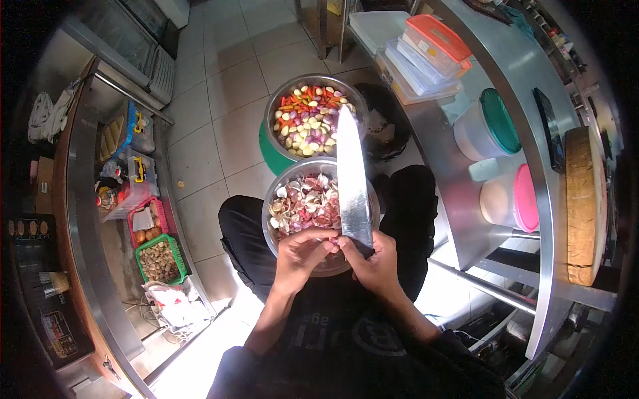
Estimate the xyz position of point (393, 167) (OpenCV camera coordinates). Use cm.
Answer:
(43.7, -19.7, 113.0)

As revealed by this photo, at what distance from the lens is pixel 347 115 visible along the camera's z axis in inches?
9.80

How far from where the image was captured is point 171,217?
90.5cm

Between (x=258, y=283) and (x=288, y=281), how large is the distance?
207 millimetres

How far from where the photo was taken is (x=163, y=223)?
2.786 ft

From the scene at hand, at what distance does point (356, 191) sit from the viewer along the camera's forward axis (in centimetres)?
29.5

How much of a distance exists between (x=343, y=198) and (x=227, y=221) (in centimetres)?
41.4

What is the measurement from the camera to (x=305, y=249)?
380 mm

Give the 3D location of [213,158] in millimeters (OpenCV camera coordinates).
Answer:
(-639, -256, 1109)

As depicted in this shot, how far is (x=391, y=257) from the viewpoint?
31.1 cm

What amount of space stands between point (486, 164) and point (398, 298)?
32.31 inches

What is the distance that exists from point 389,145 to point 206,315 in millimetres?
1264

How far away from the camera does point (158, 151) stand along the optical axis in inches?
40.02

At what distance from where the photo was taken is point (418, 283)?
46.0cm

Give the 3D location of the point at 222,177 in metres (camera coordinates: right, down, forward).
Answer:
(-0.568, -0.135, 1.104)

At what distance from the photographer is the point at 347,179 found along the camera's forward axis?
0.953 ft

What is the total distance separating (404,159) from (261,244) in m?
0.99
